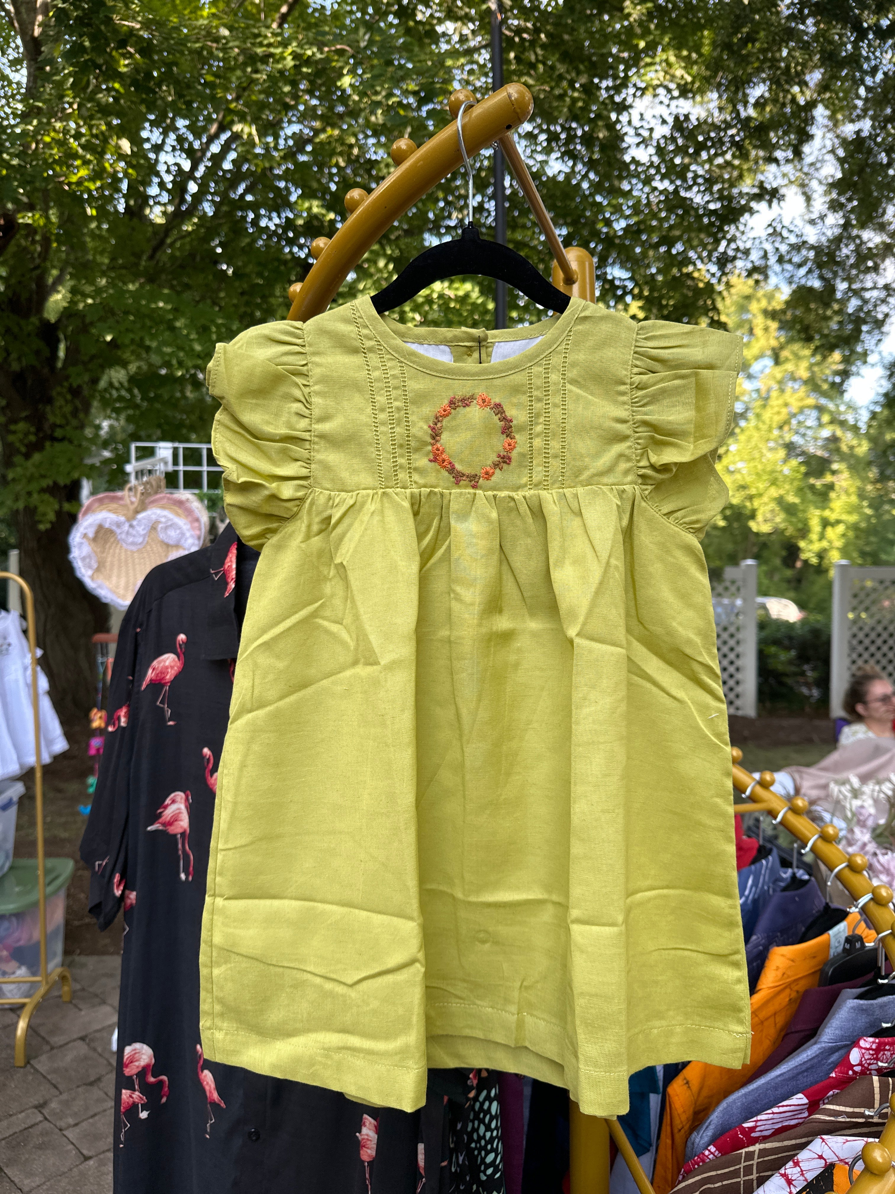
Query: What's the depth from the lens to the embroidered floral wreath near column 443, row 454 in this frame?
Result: 0.716 metres
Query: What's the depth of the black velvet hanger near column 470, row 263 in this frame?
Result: 0.723 metres
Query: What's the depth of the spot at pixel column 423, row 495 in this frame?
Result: 0.716 metres
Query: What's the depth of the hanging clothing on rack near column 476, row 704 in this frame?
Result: 0.721 metres
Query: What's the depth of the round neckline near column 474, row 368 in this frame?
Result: 0.713 metres
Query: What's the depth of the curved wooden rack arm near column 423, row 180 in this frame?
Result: 0.847 metres
